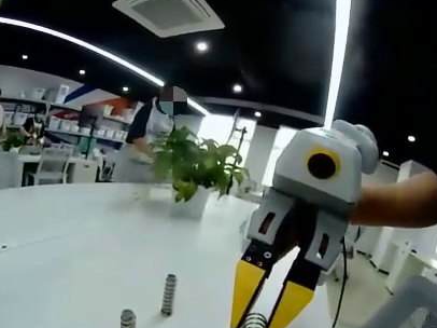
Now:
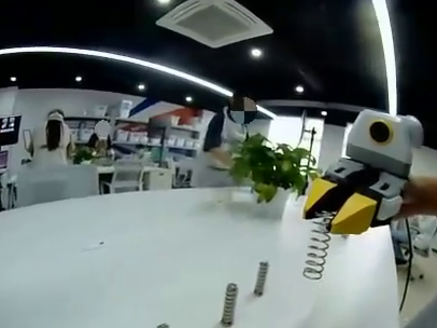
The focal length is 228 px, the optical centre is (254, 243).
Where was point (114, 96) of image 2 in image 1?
[54, 79]
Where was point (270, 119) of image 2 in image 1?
[203, 116]
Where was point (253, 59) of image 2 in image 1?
[197, 53]
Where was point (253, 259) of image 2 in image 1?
[163, 271]
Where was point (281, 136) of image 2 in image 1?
[210, 134]
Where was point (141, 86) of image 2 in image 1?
[82, 71]
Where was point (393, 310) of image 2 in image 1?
[325, 327]
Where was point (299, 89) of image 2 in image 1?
[238, 88]
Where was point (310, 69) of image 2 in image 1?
[252, 69]
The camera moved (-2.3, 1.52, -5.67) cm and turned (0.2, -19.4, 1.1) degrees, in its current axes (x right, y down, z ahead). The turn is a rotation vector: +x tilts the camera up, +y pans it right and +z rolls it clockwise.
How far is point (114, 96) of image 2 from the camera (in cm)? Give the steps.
Match in image 1: (54, 79)
Lens distortion: too large to triangulate
Depth ≈ 327.9 cm
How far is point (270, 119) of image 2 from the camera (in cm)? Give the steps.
Match in image 1: (203, 116)
Lens distortion: too large to triangulate
Depth ≈ 507.9 cm
